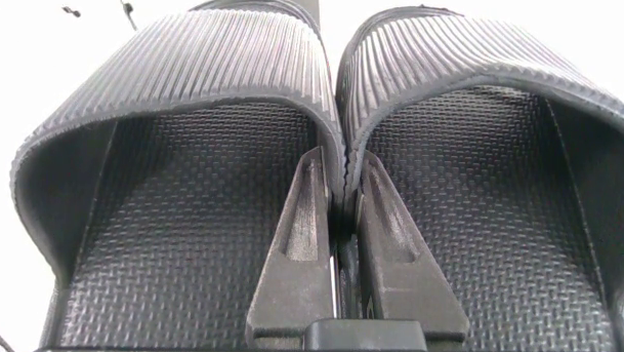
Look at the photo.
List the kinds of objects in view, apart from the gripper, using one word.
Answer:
slippers
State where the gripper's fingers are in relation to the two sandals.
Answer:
The gripper's fingers are at the inner edges of the two sandals, where they meet.
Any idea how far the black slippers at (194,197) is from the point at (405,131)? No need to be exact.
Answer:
8cm
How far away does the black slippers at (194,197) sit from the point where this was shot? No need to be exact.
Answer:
12cm
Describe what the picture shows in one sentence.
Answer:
A gripper's two dark fingers are at the touching inner edges of a pair of black slide sandals with ridged straps and textured footbeds, against a bright white background.
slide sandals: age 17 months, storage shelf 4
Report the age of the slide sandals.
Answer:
17 months
